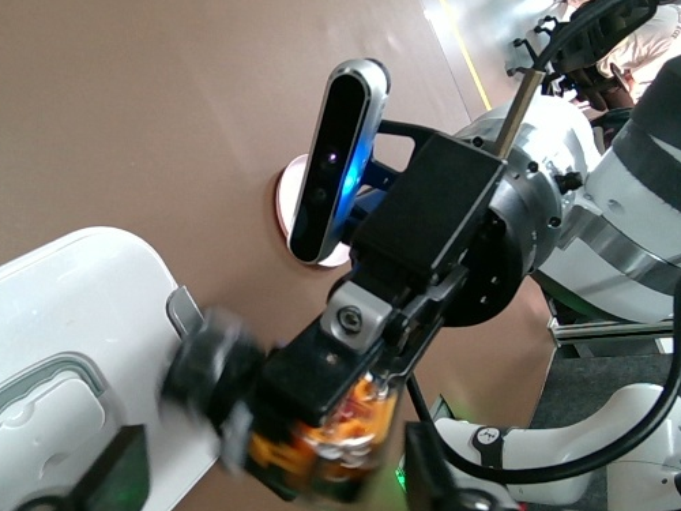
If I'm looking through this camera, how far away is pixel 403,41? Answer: roughly 120.8 cm
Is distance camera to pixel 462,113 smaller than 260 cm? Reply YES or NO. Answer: YES
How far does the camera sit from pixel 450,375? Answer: roughly 108.8 cm
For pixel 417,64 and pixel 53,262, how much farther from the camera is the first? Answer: roughly 83.6 cm
